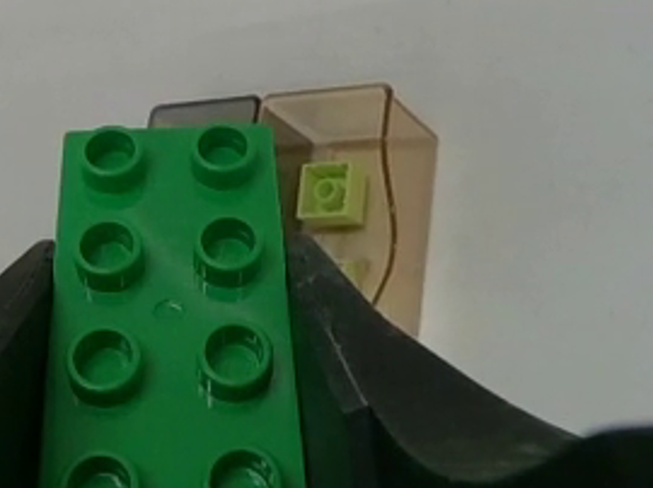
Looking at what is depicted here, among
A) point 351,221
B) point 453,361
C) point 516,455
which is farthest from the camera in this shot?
point 351,221

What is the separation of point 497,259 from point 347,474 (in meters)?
0.426

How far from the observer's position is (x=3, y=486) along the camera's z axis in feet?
0.312

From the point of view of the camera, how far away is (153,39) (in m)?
0.670

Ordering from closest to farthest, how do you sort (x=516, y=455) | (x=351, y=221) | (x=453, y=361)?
(x=516, y=455) → (x=453, y=361) → (x=351, y=221)

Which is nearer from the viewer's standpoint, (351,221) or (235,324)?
(235,324)

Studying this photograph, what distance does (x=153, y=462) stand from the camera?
0.367 ft

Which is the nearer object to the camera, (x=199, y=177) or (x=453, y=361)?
(x=199, y=177)

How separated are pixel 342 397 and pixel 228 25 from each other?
57.7cm

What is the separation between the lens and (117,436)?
11.3cm

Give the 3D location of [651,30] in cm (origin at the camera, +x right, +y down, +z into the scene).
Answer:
(16.0, -10.7, 48.5)

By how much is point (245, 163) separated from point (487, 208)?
384mm

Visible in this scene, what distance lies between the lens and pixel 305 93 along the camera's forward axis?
19.81 inches

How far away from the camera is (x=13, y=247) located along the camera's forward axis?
68.9 centimetres

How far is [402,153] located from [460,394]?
45.4 centimetres

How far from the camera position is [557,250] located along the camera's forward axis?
19.03 inches

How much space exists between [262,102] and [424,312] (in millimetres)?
141

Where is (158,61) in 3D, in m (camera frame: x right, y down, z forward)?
(-0.120, -0.130, 0.664)

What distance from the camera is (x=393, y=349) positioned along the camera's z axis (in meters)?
0.100

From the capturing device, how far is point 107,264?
128mm

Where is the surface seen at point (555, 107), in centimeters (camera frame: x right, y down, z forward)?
(11.6, -7.1, 50.1)
